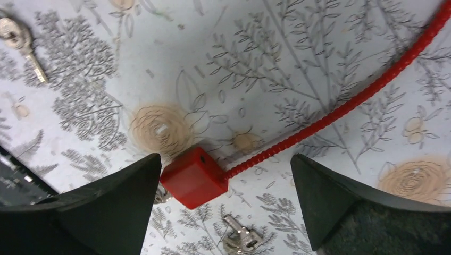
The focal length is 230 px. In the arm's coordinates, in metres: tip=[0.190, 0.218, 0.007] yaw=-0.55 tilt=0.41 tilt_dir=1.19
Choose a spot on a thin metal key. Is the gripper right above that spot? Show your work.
Thin metal key: pixel (14, 32)
Where the gripper would land: (226, 155)
Offset right in the image ≈ -0.112 m
Offset up in the image ≈ 0.076 m
Image right, in the arm's axes = (cos(yaw), sin(yaw)) = (cos(-0.55), sin(-0.55)) = (0.853, -0.523)
Image up, in the arm's axes = (-sin(yaw), cos(yaw)) = (0.523, 0.853)
Move = offset right * image right + offset up * image up = -0.112 * (0.853, -0.523) + 0.076 * (0.523, 0.853) = (-0.056, 0.123) m
Target = tip + move = (0.190, 0.218) + (-0.056, 0.123) = (0.134, 0.341) m
Distance to move = sqrt((-0.056)^2 + 0.123^2) = 0.135 m
Lined up (within 0.02 m)? 0.135 >= 0.02, so no
